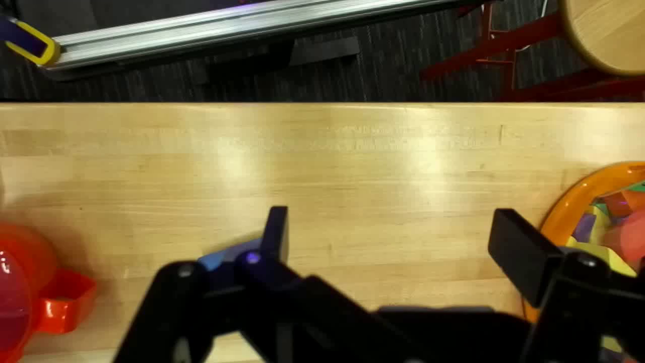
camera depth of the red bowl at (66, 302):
0.33 metres
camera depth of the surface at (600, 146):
0.45 metres
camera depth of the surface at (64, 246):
0.38 metres
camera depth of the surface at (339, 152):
0.41 metres
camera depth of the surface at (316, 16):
0.44 metres
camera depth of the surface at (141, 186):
0.39 metres
